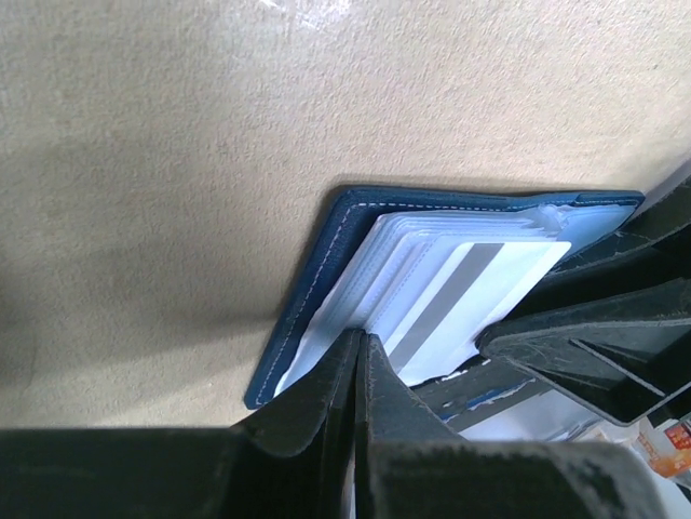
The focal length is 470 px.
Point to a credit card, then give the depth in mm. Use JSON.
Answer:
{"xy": [495, 276], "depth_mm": 153}

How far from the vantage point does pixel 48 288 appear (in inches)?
3.81

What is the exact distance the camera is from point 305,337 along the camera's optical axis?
0.489 feet

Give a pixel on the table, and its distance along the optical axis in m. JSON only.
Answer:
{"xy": [134, 162], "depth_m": 0.085}

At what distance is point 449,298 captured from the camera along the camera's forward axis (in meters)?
0.15

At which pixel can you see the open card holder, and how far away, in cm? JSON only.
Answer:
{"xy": [310, 283], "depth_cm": 13.1}

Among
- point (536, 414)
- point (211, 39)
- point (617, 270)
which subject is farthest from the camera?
point (536, 414)

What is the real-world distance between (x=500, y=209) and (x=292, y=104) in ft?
0.27

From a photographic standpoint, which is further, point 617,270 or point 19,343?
point 617,270

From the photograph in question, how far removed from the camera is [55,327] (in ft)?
0.35

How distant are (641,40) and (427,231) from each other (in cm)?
7.8

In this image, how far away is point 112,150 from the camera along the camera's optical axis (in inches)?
3.21

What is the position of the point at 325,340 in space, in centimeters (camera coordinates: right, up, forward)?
(-0.6, -2.6, 15.1)

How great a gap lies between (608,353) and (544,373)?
0.03 metres

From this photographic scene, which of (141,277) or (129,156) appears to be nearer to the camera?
(129,156)

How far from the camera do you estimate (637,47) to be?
120 millimetres

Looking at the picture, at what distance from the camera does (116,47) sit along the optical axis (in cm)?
7.0

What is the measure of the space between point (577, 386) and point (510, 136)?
0.12 meters

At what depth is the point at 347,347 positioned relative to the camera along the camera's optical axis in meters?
0.12

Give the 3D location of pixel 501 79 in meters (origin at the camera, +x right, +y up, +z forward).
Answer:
(0.037, 0.043, 0.108)
